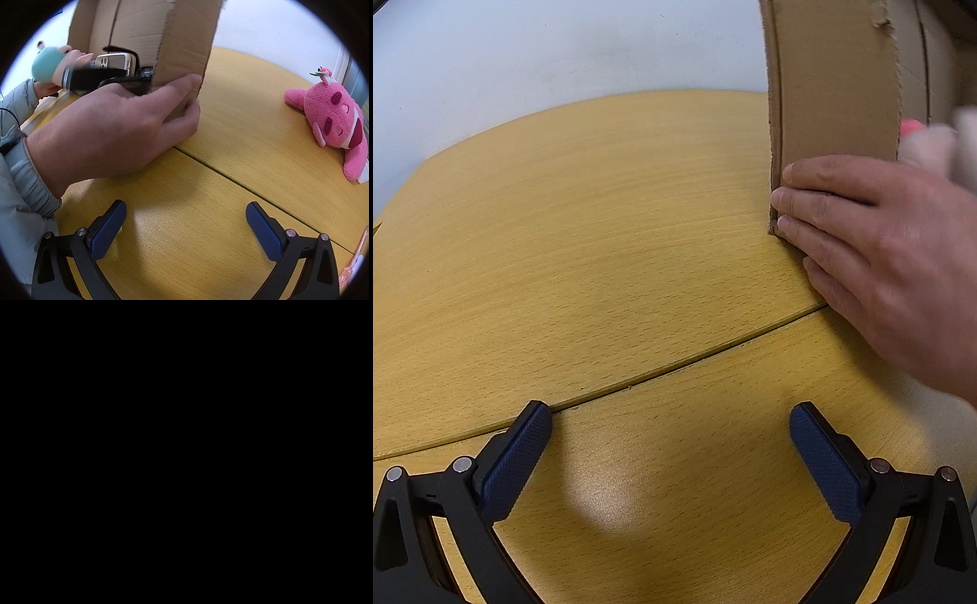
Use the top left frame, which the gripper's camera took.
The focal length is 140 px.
<question>How distant is the surface at (220, 71) from the surface at (207, 199)?</question>
<answer>The distance is about 33.3cm.</answer>
<question>How distant is the surface at (81, 114) from the surface at (239, 131)?</question>
<answer>The distance is about 16.9cm.</answer>
<question>How distant is the surface at (153, 276) from the surface at (215, 165)?</question>
<answer>The distance is about 11.5cm.</answer>
<question>Quick one: depth of the surface at (215, 165)?</question>
<answer>I'd say 13.9cm.</answer>
<question>What is the depth value of the surface at (220, 71)?</question>
<answer>Estimated at 30.9cm.</answer>
<question>Is the surface at (81, 114) out past 4cm from the camera? Reply YES or NO.</question>
<answer>YES</answer>
<question>Looking at this photo, would you say the surface at (199, 266) is nearer to the camera than the surface at (239, 131)? Reply YES or NO.</question>
<answer>YES</answer>
